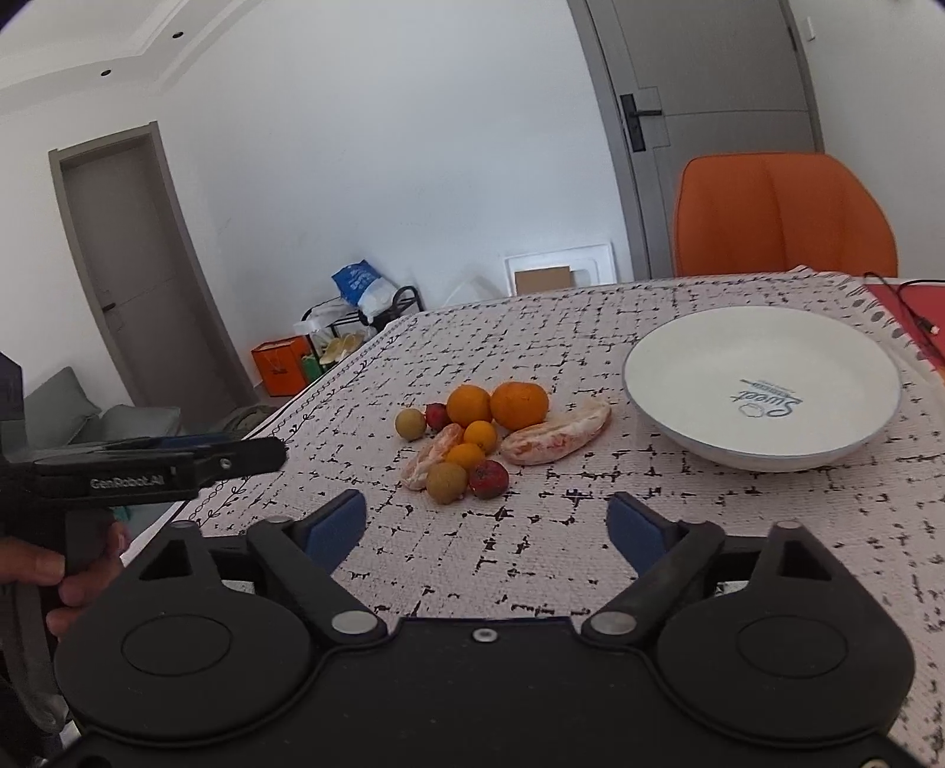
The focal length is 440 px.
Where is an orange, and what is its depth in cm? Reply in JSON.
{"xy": [520, 403], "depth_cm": 31.8}
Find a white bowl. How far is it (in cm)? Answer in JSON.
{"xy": [749, 387], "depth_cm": 29.0}
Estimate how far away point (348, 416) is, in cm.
42.5
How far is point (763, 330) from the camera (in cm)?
31.6
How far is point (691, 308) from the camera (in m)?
0.433
